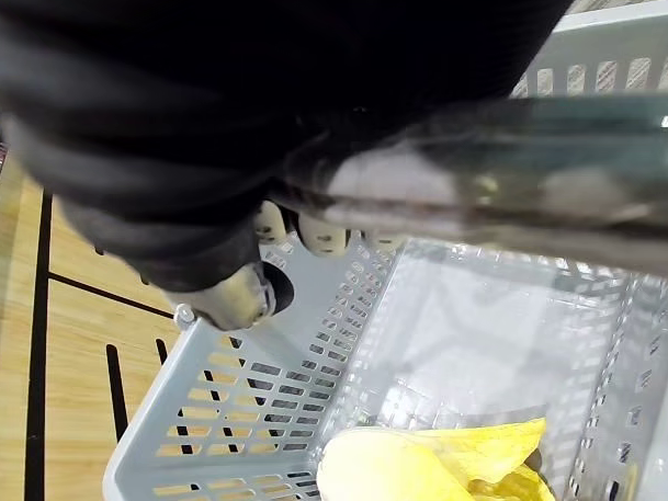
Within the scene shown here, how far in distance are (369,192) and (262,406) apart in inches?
10.82

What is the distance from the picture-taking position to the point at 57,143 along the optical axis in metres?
0.049

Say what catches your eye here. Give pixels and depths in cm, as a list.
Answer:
- white basket [237,423]: 26.7 cm

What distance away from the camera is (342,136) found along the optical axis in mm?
64

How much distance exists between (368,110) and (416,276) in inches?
12.82

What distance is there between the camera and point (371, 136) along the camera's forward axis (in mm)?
62

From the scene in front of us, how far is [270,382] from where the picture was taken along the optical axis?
285mm

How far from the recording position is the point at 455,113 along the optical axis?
0.056 m

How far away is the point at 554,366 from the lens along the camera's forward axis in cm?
27.6

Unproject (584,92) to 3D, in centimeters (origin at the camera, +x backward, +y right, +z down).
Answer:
(-19.3, 14.3, -9.0)

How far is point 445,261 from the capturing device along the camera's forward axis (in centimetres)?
36.4

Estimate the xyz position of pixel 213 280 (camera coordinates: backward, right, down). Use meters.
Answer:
(-0.081, -0.030, 0.007)

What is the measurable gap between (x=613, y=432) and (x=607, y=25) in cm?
21.9

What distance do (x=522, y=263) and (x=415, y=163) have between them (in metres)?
0.317

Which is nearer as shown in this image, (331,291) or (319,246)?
(319,246)

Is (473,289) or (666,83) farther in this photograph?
(473,289)

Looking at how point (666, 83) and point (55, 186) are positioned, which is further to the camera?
point (666, 83)

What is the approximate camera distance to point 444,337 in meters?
0.332
